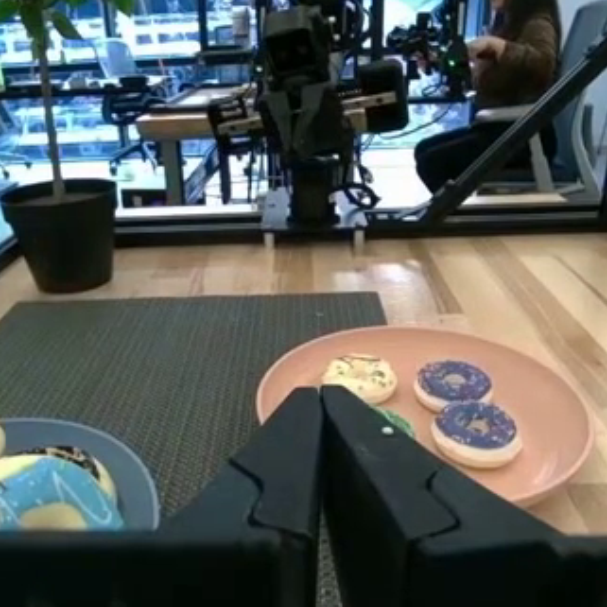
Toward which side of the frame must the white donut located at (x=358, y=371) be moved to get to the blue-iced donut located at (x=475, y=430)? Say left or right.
Right.
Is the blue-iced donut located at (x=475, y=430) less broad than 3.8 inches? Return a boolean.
True
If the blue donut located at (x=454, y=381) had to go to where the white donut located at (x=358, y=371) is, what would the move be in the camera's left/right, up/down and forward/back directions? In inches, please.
Left by 2.4 inches / up by 0.2 inches / forward by 0.1 inches.
